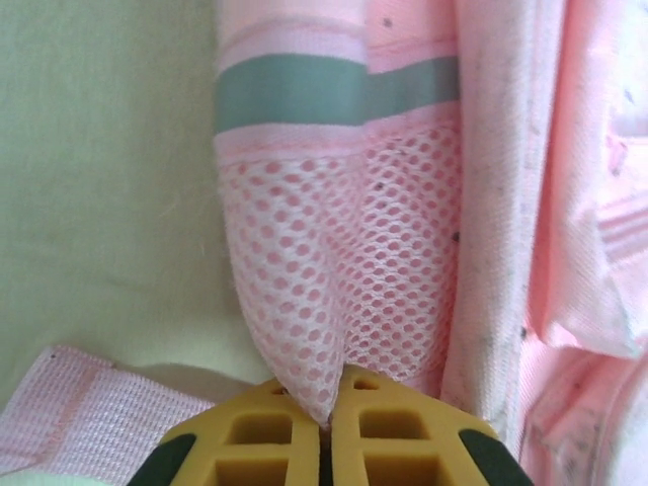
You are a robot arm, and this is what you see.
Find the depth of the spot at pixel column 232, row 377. 11.4 cm
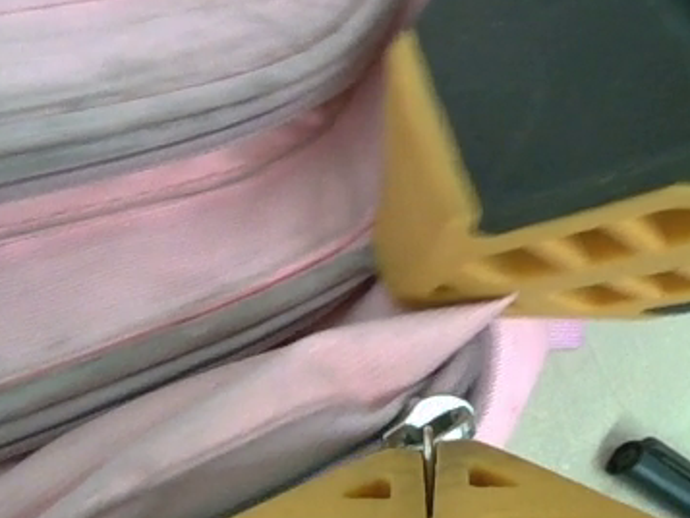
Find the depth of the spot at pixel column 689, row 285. 10.3 cm
